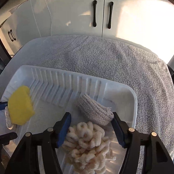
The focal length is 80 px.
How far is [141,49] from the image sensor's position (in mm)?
222

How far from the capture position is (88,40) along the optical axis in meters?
0.248

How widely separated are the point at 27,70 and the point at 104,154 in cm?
22.1

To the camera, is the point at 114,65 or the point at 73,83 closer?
the point at 73,83

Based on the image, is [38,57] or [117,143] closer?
[117,143]

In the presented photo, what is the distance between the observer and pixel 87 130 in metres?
0.081

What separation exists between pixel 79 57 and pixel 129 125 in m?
0.183

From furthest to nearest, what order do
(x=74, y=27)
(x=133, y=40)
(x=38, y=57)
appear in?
(x=74, y=27) → (x=133, y=40) → (x=38, y=57)

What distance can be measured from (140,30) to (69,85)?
353 millimetres

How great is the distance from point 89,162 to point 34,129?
11.2 cm

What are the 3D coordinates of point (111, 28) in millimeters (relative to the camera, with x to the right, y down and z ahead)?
(101, -252, 276)

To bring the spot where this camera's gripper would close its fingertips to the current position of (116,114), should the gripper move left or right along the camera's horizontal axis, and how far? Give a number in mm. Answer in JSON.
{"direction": "right", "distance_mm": 33}

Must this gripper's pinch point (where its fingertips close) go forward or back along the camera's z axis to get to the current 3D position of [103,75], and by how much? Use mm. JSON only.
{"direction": "forward", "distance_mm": 40}

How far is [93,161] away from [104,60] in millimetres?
198

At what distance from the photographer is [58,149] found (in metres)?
0.096

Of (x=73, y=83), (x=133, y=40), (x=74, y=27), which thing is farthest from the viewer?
(x=74, y=27)

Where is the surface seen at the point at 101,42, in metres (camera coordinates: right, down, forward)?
(0.045, -0.146, 0.238)

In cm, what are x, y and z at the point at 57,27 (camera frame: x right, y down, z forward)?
(-15.9, -31.4, 32.8)

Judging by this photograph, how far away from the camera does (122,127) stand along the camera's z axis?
0.245 ft

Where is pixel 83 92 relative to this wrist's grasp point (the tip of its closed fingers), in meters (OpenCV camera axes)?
(-0.012, -0.036, 0.019)

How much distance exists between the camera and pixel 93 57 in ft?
0.645

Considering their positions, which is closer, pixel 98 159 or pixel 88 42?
pixel 98 159

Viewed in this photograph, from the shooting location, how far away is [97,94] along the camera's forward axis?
0.139 meters

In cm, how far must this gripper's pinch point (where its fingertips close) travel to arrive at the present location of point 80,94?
4.3

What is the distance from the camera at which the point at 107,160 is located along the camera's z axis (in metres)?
0.071

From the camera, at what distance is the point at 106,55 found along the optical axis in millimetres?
199

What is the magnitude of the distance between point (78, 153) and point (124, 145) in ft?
0.165
